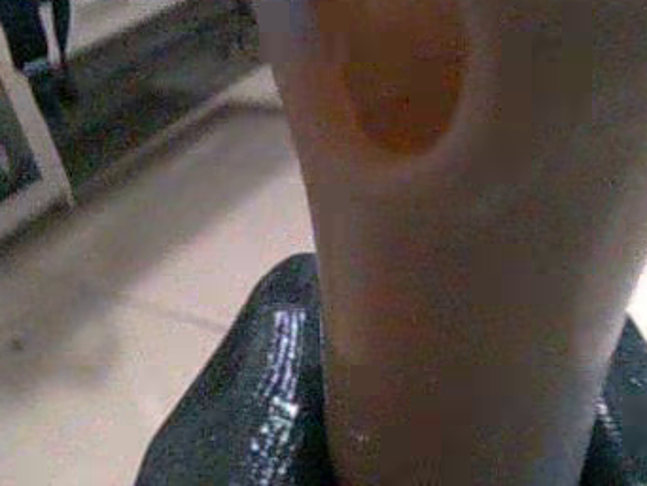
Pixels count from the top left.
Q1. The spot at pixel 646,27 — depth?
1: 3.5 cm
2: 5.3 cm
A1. 2

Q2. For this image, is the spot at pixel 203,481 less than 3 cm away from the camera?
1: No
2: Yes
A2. 1

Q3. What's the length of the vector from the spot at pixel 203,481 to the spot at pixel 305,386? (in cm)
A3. 1.1 cm

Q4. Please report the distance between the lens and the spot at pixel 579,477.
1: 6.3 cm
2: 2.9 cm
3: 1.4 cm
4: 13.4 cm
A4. 1

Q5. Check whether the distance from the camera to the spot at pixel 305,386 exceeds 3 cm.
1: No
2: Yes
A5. 2

